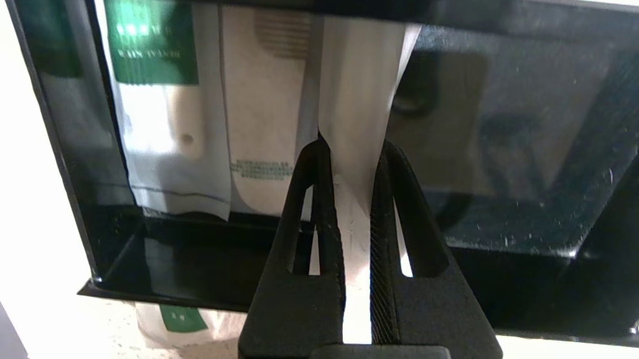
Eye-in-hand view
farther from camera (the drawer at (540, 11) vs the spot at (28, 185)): the spot at (28, 185)
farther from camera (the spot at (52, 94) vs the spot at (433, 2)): the spot at (52, 94)
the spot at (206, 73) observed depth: 14 centimetres
